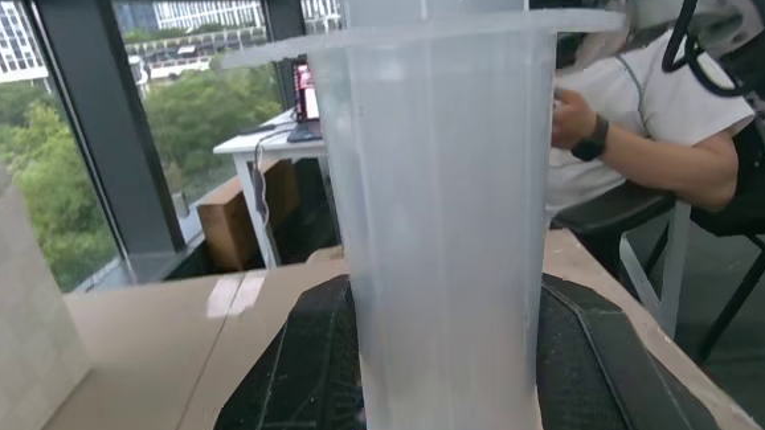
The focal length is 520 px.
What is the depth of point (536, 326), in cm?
9.2
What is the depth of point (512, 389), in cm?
9.1
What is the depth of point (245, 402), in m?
0.067
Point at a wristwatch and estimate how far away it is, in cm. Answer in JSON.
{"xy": [588, 150], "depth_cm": 83.9}
